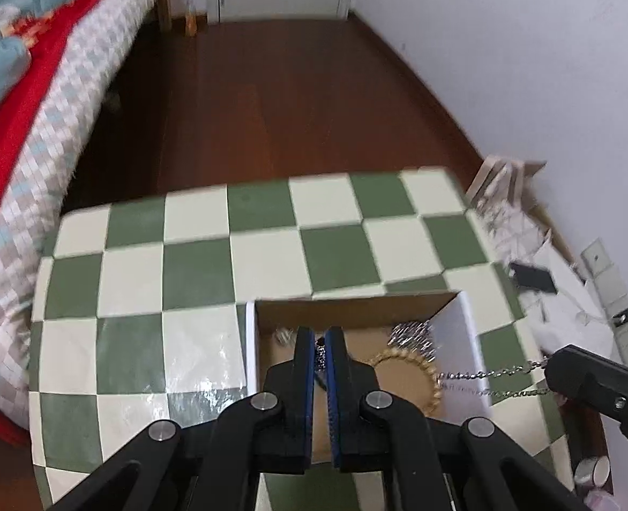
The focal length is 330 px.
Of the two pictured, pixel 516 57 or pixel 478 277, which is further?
pixel 516 57

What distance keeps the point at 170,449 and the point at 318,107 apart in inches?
51.55

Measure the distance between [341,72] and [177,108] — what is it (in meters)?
0.77

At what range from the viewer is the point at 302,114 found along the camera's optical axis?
1.18 metres

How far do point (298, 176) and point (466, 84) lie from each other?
0.75 meters

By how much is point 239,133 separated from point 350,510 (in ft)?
3.66

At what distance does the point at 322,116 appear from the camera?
1.18 metres

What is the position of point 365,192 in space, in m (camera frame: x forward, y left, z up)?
(0.401, -0.064, 0.078)

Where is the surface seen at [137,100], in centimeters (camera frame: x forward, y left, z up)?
(114.5, 75.7, 65.6)

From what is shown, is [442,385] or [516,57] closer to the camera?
[442,385]

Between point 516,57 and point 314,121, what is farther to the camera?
point 314,121

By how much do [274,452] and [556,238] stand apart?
0.98 metres

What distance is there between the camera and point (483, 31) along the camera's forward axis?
2.774 ft

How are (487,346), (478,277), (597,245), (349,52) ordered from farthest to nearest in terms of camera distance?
1. (349,52)
2. (597,245)
3. (478,277)
4. (487,346)

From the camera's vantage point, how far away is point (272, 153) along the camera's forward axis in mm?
1045

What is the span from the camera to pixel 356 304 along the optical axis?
0.26m

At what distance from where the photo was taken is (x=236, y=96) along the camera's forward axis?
1.20 metres

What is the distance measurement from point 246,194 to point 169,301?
15.6cm

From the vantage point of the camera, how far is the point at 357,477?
9.38 inches

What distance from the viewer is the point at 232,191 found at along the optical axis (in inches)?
14.92

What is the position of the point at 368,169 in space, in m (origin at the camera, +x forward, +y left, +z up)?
(1.057, -0.181, 0.283)

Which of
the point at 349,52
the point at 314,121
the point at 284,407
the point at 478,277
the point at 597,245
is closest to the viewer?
the point at 284,407

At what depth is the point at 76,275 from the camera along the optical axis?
298mm
